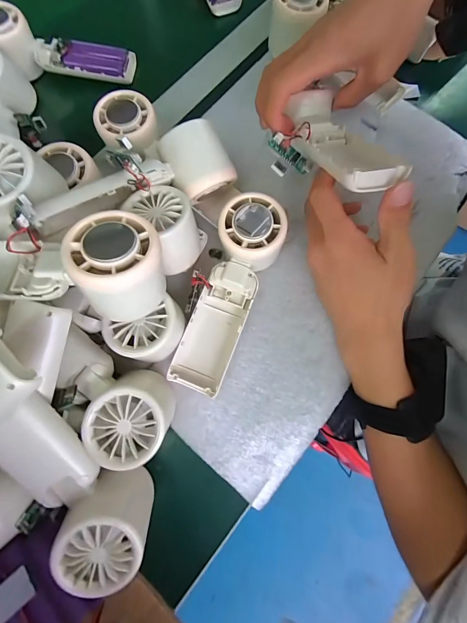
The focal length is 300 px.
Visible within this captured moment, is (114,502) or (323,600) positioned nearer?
(114,502)

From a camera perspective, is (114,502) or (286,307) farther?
(286,307)

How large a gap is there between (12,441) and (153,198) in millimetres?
187

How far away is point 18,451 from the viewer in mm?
197

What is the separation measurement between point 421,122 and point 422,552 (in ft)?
1.312

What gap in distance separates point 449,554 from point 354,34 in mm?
388

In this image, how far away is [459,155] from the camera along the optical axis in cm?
29.4

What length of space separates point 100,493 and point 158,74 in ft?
2.909

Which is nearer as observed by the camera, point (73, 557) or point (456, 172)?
point (73, 557)

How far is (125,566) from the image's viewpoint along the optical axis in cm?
20.8

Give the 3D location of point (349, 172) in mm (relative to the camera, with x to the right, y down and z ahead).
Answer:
(70, -84, 169)

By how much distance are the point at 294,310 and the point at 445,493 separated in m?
0.195

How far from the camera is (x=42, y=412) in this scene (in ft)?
0.641

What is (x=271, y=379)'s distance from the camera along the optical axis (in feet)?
0.872

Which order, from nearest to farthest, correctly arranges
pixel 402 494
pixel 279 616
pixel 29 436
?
pixel 29 436 < pixel 402 494 < pixel 279 616

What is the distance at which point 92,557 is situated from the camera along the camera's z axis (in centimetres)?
20.6

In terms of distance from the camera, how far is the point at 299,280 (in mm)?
280

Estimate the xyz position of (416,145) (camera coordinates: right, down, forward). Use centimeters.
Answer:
(19.3, -17.7, 29.4)

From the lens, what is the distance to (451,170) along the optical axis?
0.293 metres

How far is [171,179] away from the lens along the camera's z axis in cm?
23.7

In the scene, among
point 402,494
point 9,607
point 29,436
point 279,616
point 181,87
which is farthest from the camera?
point 279,616

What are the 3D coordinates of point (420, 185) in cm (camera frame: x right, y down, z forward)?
(19.0, -13.0, 28.8)

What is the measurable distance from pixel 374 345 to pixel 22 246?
0.256 metres
